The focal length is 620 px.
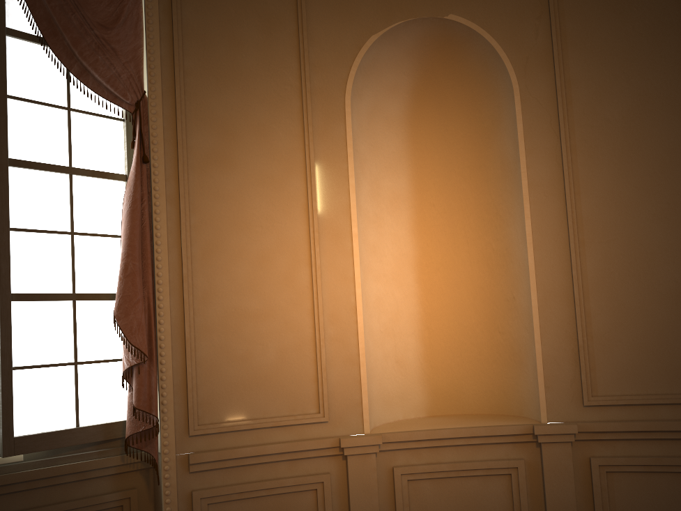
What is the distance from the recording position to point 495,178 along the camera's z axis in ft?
11.9

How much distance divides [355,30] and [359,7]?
14 centimetres

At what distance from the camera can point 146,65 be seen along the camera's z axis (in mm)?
3317

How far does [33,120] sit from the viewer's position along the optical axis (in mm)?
3034

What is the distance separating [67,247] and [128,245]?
1.12 feet

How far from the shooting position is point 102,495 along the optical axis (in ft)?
9.90

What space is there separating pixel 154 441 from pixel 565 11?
3087 mm

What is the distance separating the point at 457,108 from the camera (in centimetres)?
381

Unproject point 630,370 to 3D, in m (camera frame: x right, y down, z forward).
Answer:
(1.48, 0.59, 3.08)

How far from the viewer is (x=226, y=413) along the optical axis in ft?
10.1

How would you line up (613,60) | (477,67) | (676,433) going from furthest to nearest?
(477,67), (613,60), (676,433)

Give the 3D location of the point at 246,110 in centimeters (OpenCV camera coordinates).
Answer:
(-49, -76, 332)

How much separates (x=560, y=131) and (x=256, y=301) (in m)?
1.85

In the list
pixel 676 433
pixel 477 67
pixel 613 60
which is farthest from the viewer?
pixel 477 67

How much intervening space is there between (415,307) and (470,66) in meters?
1.47

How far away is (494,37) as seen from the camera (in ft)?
11.3

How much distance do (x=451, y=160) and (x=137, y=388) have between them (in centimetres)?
222

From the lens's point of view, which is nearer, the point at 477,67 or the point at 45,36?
the point at 45,36

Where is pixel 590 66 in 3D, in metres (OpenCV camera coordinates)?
(1.33, -1.01, 3.29)

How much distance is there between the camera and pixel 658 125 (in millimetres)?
3145

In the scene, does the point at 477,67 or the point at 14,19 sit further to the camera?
the point at 477,67

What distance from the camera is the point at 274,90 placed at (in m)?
3.37
